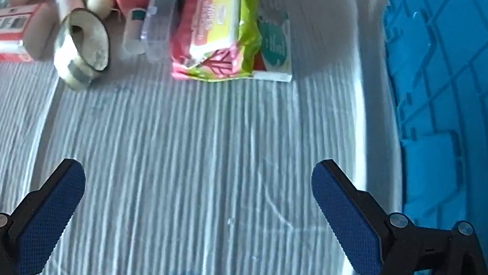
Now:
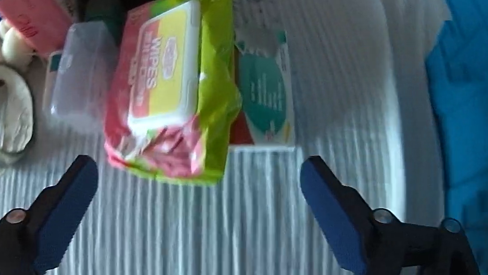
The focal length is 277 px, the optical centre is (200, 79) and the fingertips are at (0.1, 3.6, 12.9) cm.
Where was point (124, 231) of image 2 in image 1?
[175, 125]
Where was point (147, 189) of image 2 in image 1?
[195, 95]
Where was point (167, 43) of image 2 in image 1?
[219, 6]
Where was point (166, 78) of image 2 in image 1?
[219, 23]
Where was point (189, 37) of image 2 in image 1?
[234, 3]
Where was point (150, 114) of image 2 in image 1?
[207, 42]
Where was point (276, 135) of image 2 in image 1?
[280, 67]
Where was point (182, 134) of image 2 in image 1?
[229, 50]
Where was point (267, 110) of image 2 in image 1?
[275, 53]
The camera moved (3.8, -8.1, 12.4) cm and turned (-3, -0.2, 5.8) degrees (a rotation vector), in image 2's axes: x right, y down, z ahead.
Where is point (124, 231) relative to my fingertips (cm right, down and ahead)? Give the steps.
Same point in image 1: (175, 125)
Lens distortion: too large to triangulate
Depth ≈ 18.9 cm
Right of the camera ≈ -6.0 cm
Down from the camera ≈ 11.9 cm
Offset = (right, down, depth) − fingertips = (-6.0, 11.9, 18.9) − (0.1, 3.6, 12.9) = (-6.1, 8.3, 6.0) cm
Would closing now pinch that exact spot? no
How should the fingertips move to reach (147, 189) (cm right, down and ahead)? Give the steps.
Same point in image 1: (195, 95)
Lens distortion: small
Without the rotation = (195, 95) rotated by (3, 0.2, -5.8) degrees = (197, 81)
Shift in y = 81 − 189 = -108 px
Pixels from centre = 81 − 79 = 2 px
Depth = (focal length × move down − pixels from centre × move ahead) / shift = (277 × (-8.1) − 2 × 12.4) / (-108) = (-2243.7 − 24.8) / (-108) = -2268.5 / (-108) = 21.0 cm
Right of the camera ≈ -4.3 cm
Down from the camera ≈ 8.8 cm
Offset = (right, down, depth) − fingertips = (-4.3, 8.8, 21.0) − (0.1, 3.6, 12.9) = (-4.4, 5.2, 8.1) cm
Would closing now pinch that exact spot? no
